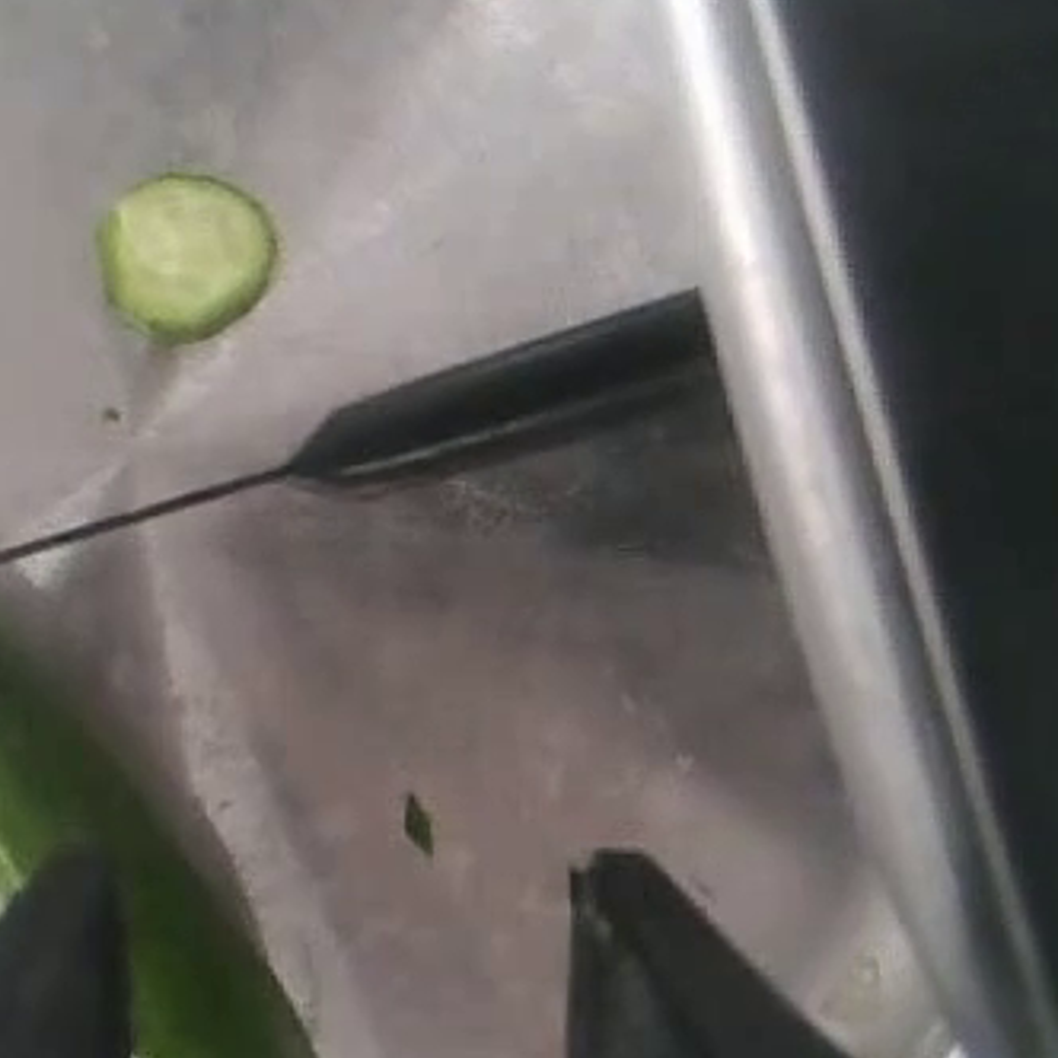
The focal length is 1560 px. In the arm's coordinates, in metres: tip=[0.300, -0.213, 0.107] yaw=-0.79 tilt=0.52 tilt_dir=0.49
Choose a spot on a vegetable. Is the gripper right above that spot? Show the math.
Vegetable: pixel (78, 785)
Where the gripper would land: (236, 884)
Offset right in the image ≈ -0.021 m
Offset up in the image ≈ 0.013 m
Image right, in the arm's axes = (cos(yaw), sin(yaw)) = (cos(-0.79), sin(-0.79)) = (0.704, -0.710)
Image up, in the arm's axes = (-sin(yaw), cos(yaw)) = (0.710, 0.704)
Move = offset right * image right + offset up * image up = -0.021 * (0.704, -0.710) + 0.013 * (0.710, 0.704) = (-0.006, 0.024) m
Goal = tip + move = (0.300, -0.213) + (-0.006, 0.024) = (0.294, -0.189) m
Distance to move = sqrt((-0.006)^2 + 0.024^2) = 0.025 m
Lined up (within 0.02 m)? 0.025 >= 0.02, so no
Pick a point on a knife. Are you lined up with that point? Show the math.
Knife: pixel (505, 403)
Where the gripper would land: (236, 884)
Offset right in the image ≈ 0.035 m
Offset up in the image ≈ 0.064 m
Image right, in the arm's axes = (cos(yaw), sin(yaw)) = (cos(-0.79), sin(-0.79)) = (0.704, -0.710)
Image up, in the arm's axes = (-sin(yaw), cos(yaw)) = (0.710, 0.704)
Move = offset right * image right + offset up * image up = 0.035 * (0.704, -0.710) + 0.064 * (0.710, 0.704) = (0.070, 0.020) m
Goal = tip + move = (0.300, -0.213) + (0.070, 0.020) = (0.370, -0.193) m
Distance to move = sqrt(0.070^2 + 0.020^2) = 0.073 m
Lined up (within 0.02 m)? 0.073 >= 0.02, so no
